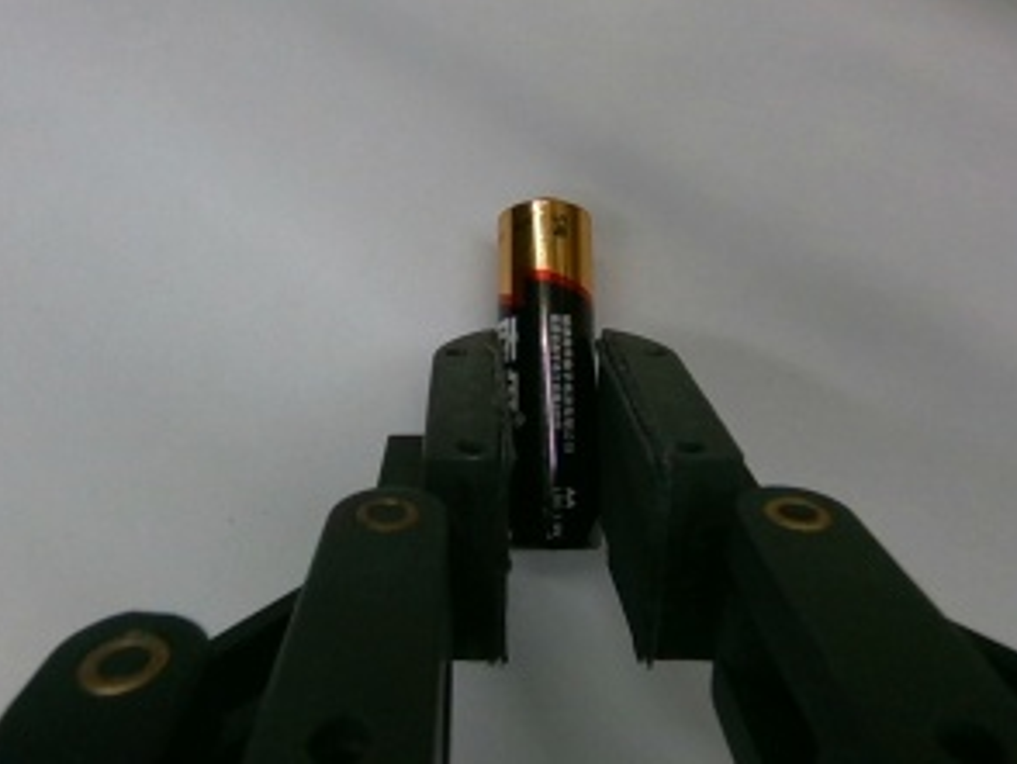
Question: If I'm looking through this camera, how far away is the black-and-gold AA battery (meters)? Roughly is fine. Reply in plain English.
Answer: 0.09 m or so.

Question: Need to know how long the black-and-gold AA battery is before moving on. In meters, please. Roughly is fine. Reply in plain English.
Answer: Roughly 0.04 m.

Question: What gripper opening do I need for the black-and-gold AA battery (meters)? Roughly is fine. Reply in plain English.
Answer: About 0.01 m.

